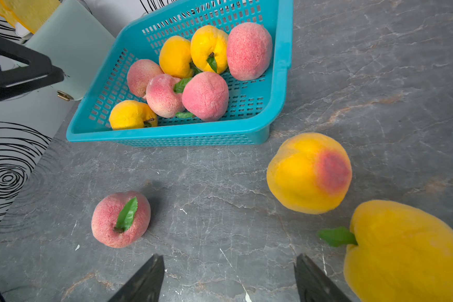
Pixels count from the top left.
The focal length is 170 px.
What direction, left or right, puts the gripper in line with the teal basket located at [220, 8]?

left

Is the gripper currently to the right of the pink peach located at [109, 208], so that it must move left? (Y/N)

Y

What is the forward (approach-axis) distance from the jaw tips to the pink peach located at [109, 208] (inches)?

~4.3 in

The teal basket — how far ahead of the fingertips along the approach axis (inches)?

~12.4 in

In the wrist camera's image, what's the vertical gap between the teal basket and the gripper's pointing direction (inches)?

6.0 in up

